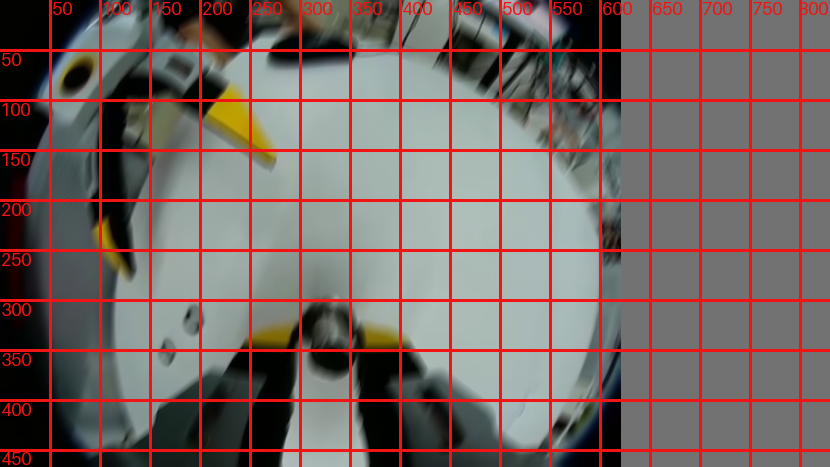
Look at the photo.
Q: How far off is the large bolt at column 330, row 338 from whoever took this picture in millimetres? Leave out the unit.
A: 82
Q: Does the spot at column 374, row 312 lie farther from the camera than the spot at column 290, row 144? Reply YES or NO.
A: NO.
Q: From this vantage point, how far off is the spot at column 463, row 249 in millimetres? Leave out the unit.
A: 145
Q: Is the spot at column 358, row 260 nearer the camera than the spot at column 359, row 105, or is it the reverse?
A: spot at column 358, row 260
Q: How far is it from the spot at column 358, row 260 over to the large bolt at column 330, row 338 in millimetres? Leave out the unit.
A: 72
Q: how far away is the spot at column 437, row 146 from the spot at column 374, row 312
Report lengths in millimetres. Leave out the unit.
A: 163
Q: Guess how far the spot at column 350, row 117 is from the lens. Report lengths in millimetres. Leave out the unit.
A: 166
